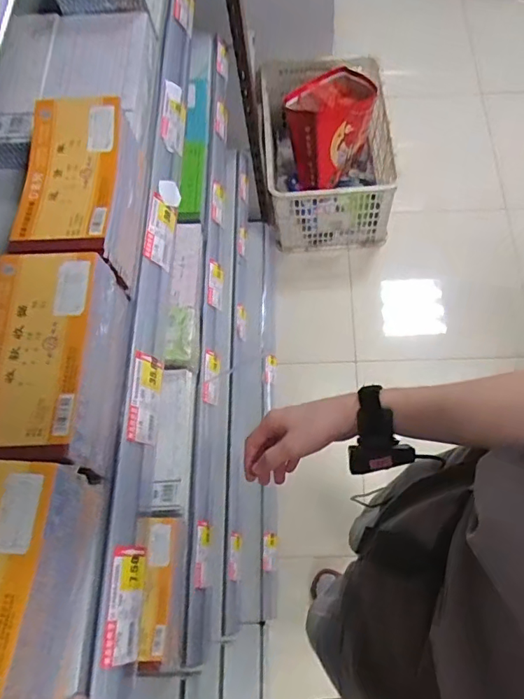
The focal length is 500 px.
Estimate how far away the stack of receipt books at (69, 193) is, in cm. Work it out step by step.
Endpoints: (119, 99), (120, 283)
Actual size ≈ 18.1 cm
Size in pixels = √((120 - 119)² + (283 - 99)²) = 184 px
Distance from the camera = focal length × actual size / size in pixels = 500 × 18.1 / 184 = 49.2 cm
